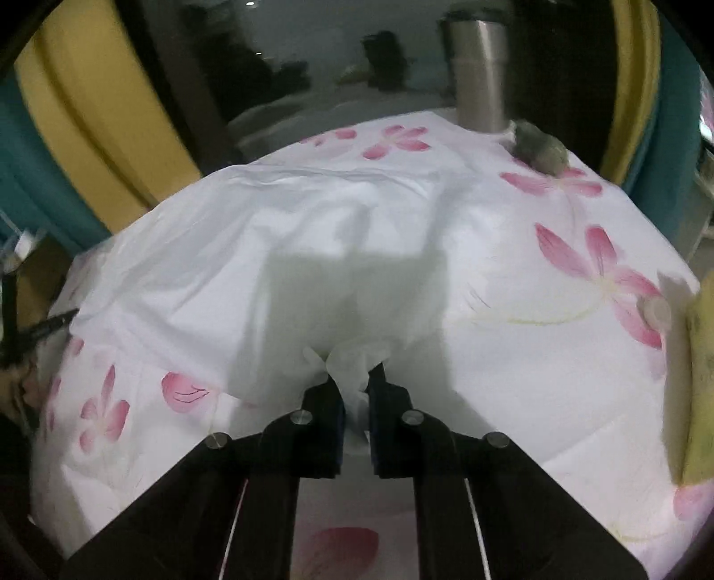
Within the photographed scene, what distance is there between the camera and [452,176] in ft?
0.67

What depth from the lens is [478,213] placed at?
0.17 meters

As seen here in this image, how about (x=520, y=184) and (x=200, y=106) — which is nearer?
(x=520, y=184)

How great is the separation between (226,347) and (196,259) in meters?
0.11

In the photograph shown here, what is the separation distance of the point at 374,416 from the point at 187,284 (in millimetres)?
190

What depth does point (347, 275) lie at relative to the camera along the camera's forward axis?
0.520 feet

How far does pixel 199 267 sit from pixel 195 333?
7.1cm

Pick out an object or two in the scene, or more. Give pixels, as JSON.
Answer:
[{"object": "steel tumbler", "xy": [479, 67]}, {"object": "yellow sponge-like pack", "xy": [698, 384]}]

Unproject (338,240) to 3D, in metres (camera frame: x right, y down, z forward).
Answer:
(-0.010, -0.037, 0.177)

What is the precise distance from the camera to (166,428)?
0.398 feet

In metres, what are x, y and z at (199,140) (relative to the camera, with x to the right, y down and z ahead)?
(-0.270, -0.275, 0.372)

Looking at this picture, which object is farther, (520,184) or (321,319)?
(520,184)

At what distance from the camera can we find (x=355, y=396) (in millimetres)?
102

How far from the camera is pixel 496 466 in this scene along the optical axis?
0.186 feet

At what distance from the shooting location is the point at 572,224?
141 millimetres

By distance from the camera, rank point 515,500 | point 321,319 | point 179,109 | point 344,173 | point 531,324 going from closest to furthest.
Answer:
point 515,500 → point 531,324 → point 321,319 → point 344,173 → point 179,109

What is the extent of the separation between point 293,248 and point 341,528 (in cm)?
16.7

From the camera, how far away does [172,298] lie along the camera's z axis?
0.634ft
